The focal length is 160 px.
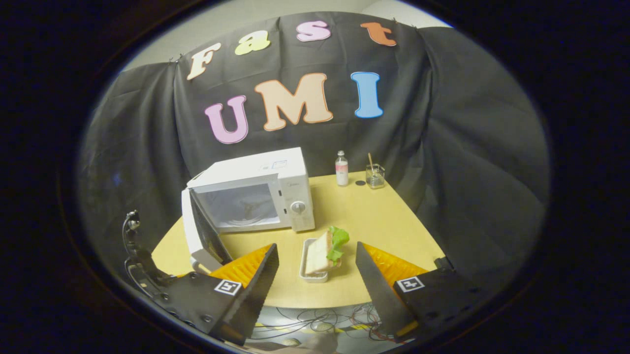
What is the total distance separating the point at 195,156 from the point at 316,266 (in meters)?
0.974

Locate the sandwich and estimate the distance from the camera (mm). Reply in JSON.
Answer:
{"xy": [325, 250], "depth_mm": 330}

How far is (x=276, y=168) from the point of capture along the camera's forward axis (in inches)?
18.05

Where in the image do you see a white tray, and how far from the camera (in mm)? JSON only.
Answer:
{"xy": [315, 279], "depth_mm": 323}

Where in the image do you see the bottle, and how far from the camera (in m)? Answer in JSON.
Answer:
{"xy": [341, 168], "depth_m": 0.722}

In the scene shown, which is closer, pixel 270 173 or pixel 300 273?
pixel 300 273

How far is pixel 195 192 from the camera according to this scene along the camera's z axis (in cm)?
41.9

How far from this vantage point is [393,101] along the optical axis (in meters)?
0.656

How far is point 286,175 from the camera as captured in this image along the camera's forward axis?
1.367ft

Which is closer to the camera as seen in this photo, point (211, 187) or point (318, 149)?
point (211, 187)

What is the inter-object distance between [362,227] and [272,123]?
67.3 centimetres

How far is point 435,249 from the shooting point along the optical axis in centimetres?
34.1

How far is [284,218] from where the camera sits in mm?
526

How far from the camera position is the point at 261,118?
709 millimetres

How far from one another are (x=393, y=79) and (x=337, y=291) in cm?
103.4

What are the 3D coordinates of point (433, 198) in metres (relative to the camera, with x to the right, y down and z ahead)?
(0.754, 0.126, 0.789)

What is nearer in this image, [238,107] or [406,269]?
[406,269]

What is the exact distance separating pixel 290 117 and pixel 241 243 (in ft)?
2.205

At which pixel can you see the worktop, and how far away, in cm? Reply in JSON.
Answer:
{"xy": [364, 217], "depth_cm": 56.0}

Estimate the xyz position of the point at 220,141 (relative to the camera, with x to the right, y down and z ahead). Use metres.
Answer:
(-0.540, -0.256, 0.757)

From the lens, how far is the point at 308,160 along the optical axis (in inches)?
33.05

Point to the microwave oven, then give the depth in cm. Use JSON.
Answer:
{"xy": [256, 197], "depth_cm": 64.5}
